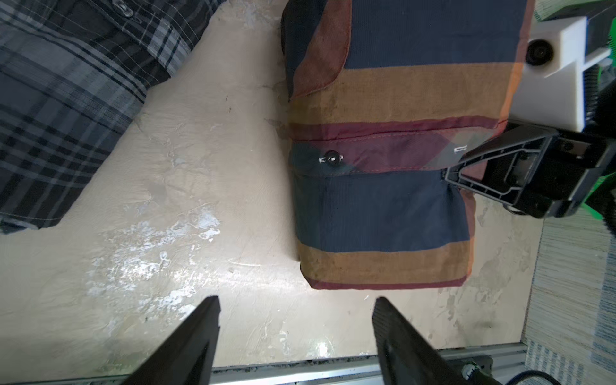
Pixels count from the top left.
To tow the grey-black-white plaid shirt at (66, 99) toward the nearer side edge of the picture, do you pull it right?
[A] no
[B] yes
A
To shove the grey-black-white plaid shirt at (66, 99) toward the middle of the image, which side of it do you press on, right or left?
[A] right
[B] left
B
